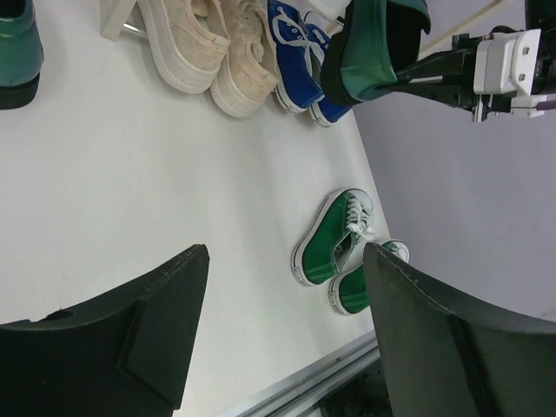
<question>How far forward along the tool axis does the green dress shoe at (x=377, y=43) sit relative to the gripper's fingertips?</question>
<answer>About 32.4 centimeters.</answer>
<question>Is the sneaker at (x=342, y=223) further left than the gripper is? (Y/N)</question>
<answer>N.</answer>
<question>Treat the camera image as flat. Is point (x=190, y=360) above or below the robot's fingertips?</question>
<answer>Below.</answer>
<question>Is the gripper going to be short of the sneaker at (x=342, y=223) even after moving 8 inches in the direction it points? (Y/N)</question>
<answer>Y.</answer>
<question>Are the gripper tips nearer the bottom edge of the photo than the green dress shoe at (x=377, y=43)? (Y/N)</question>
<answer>Y.</answer>
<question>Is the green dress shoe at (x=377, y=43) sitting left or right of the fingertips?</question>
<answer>Right.</answer>
